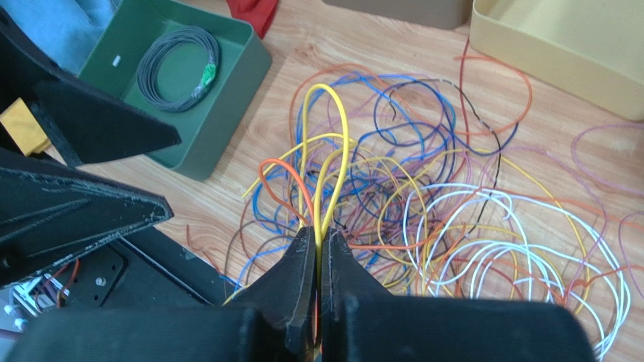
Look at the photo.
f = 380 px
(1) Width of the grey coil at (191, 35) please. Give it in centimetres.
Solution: approx. 11.9 cm
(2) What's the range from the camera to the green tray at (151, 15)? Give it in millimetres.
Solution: approx. 509 mm
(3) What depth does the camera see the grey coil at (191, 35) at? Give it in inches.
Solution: approx. 19.8 in
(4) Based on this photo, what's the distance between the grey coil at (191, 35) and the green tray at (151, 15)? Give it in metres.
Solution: approx. 0.063 m
